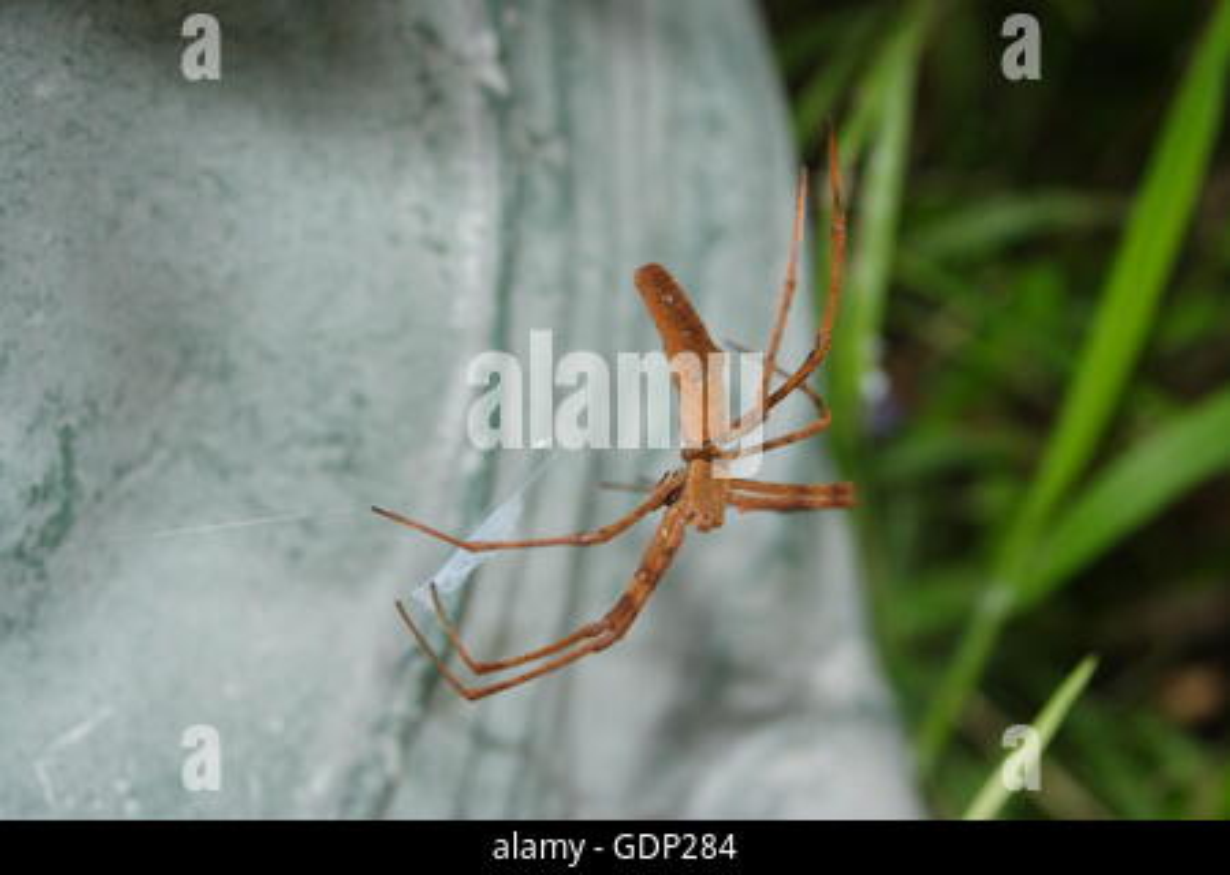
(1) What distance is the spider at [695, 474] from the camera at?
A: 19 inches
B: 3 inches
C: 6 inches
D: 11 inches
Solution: C
